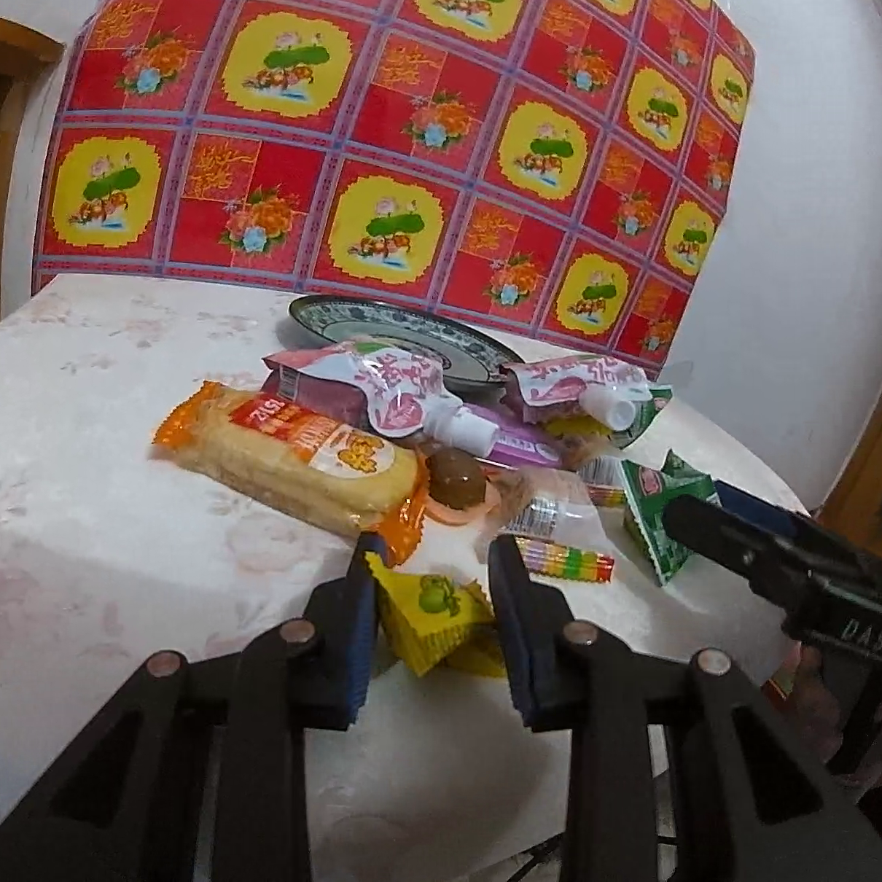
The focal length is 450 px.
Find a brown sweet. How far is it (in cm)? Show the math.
Location: (457, 475)
Opposite edges: (454, 448), (460, 510)
Size in the image = sqrt((460 - 454)^2 + (510 - 448)^2) = 62 px
Real size: about 2.5 cm
Depth = focal length * real size / size in the image = 450 * 2.5 / 62 = 18.1 cm
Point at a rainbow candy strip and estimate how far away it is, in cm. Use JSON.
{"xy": [558, 560], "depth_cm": 15.0}
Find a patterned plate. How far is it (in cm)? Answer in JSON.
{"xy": [473, 357], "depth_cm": 35.4}
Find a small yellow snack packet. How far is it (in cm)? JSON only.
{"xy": [428, 617], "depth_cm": 9.3}
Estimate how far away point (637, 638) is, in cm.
13.0
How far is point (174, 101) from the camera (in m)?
0.272
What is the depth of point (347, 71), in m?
0.315
